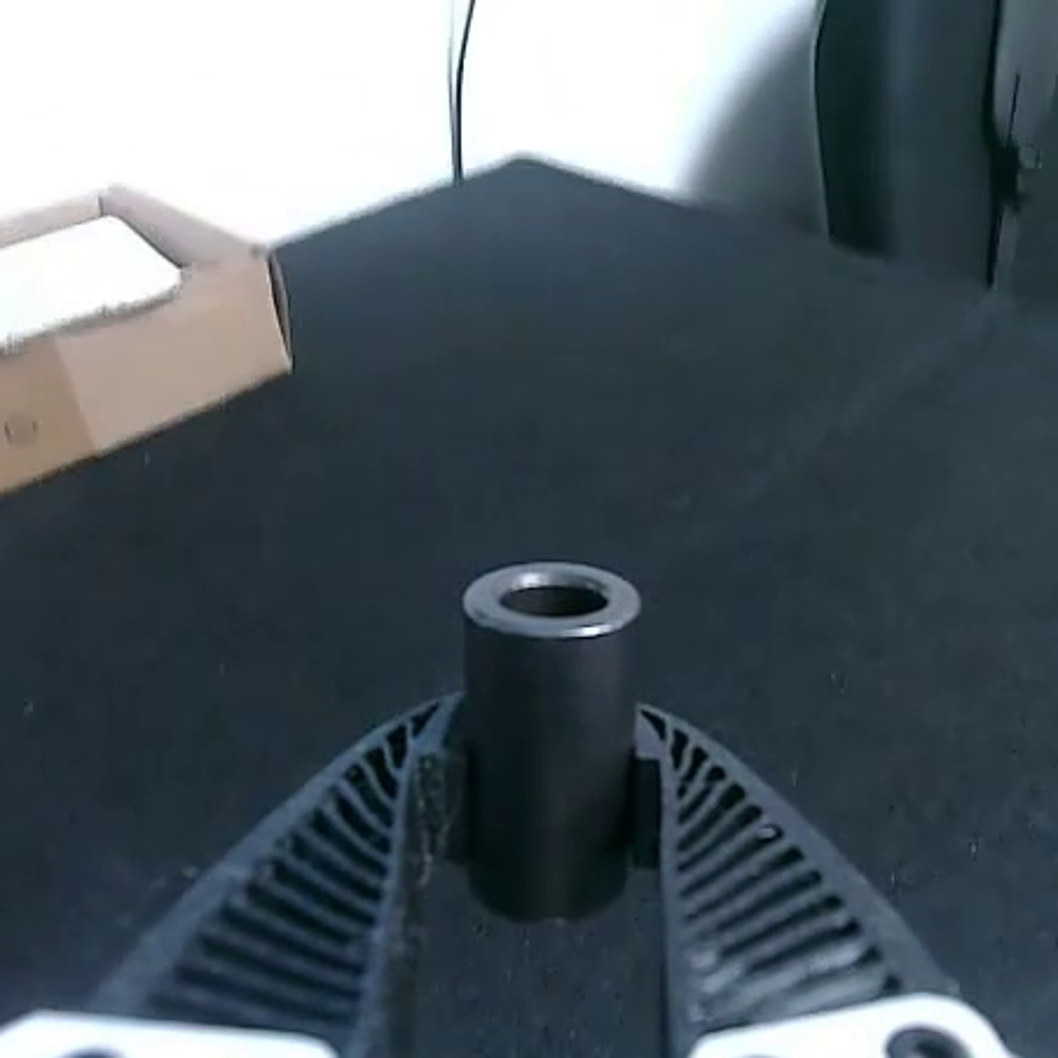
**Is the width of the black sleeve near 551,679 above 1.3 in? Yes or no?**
no

